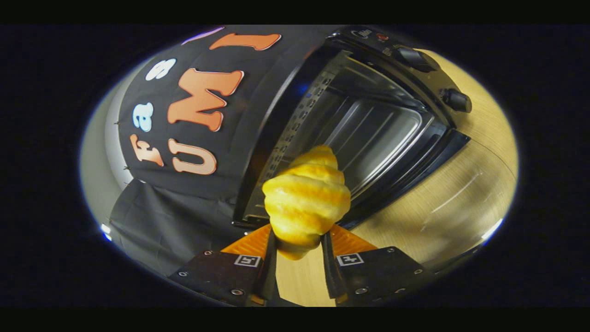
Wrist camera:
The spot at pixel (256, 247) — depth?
9.1 cm
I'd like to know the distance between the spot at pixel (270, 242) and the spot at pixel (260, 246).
1.2 cm
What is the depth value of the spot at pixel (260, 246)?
9.2 cm
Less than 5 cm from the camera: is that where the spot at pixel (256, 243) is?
no
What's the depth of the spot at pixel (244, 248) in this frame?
8.7 cm
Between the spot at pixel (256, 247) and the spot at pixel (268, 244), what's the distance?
1.2 cm
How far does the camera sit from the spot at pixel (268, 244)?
9.6 cm
